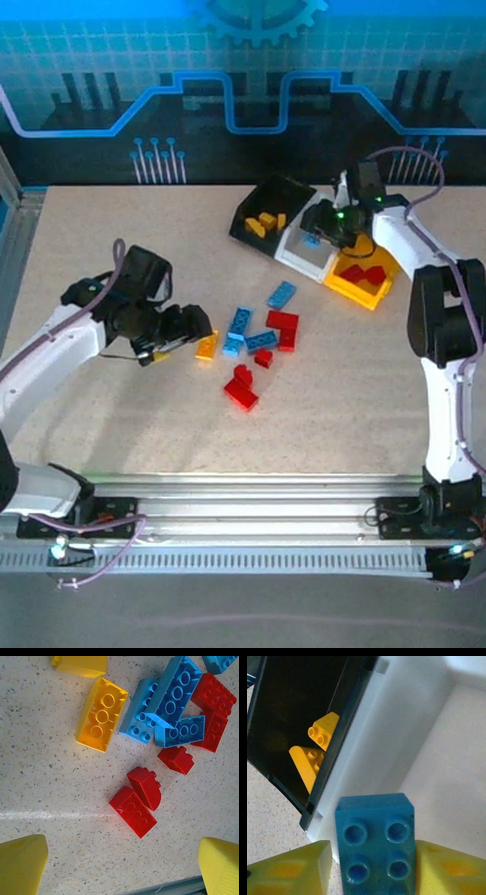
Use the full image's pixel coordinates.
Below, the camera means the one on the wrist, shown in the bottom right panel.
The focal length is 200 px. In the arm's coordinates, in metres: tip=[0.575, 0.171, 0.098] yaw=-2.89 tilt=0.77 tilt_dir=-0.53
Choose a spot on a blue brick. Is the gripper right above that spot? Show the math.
Blue brick: pixel (374, 840)
Spot straight below the gripper: (370, 849)
Offset right in the picture ≈ 0.011 m
Offset up in the picture ≈ 0.008 m
Picture right, in the arm's axes = (cos(yaw), sin(yaw)) = (cos(-2.89), sin(-2.89)) = (-0.969, -0.249)
Picture up, in the arm's axes = (-sin(yaw), cos(yaw)) = (0.249, -0.969)
Move = offset right · picture right + offset up · picture up = 0.011 · (-0.969, -0.249) + 0.008 · (0.249, -0.969) = (-0.009, -0.010) m
New position = tip + move = (0.575, 0.171) + (-0.009, -0.010) = (0.566, 0.161) m
Length of the move = √((-0.009)² + (-0.010)²) = 0.013 m
Lined up (within 0.02 m)? 0.013 < 0.02, so yes
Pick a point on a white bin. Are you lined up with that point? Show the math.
White bin: pixel (397, 725)
Spot straight below the gripper: (370, 849)
Offset right in the picture ≈ 0.000 m
Offset up in the picture ≈ 0.068 m
Picture right, in the arm's axes = (cos(yaw), sin(yaw)) = (cos(-2.89), sin(-2.89)) = (-0.969, -0.249)
Picture up, in the arm's axes = (-sin(yaw), cos(yaw)) = (0.249, -0.969)
Move = offset right · picture right + offset up · picture up = 0.000 · (-0.969, -0.249) + 0.068 · (0.249, -0.969) = (0.017, -0.066) m
New position = tip + move = (0.575, 0.171) + (0.017, -0.066) = (0.592, 0.105) m
Length of the move = √(0.017² + (-0.066)²) = 0.068 m
Lined up (within 0.02 m)? 0.068 ≥ 0.02, so no
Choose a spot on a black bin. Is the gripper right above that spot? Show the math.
Black bin: pixel (283, 701)
Spot straight below the gripper: (370, 849)
Offset right in the picture ≈ -0.118 m
Offset up in the picture ≈ 0.115 m
Picture right, in the arm's axes = (cos(yaw), sin(yaw)) = (cos(-2.89), sin(-2.89)) = (-0.969, -0.249)
Picture up, in the arm's axes = (-sin(yaw), cos(yaw)) = (0.249, -0.969)
Move = offset right · picture right + offset up · picture up = -0.118 · (-0.969, -0.249) + 0.115 · (0.249, -0.969) = (0.143, -0.082) m
New position = tip + move = (0.575, 0.171) + (0.143, -0.082) = (0.718, 0.089) m
Length of the move = √(0.143² + (-0.082)²) = 0.165 m
Lined up (within 0.02 m)? 0.165 ≥ 0.02, so no
